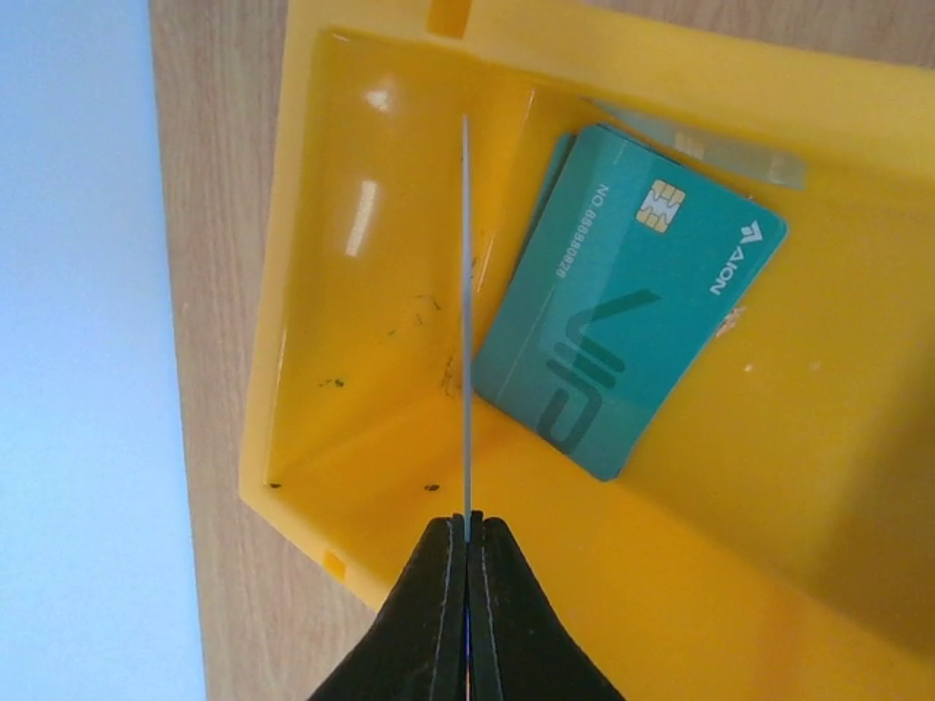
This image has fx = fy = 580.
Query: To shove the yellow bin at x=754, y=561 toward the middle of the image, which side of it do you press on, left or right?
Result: Right.
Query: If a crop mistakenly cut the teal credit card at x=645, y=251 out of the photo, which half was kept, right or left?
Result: Left.
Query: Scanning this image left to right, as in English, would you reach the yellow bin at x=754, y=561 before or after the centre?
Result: After.
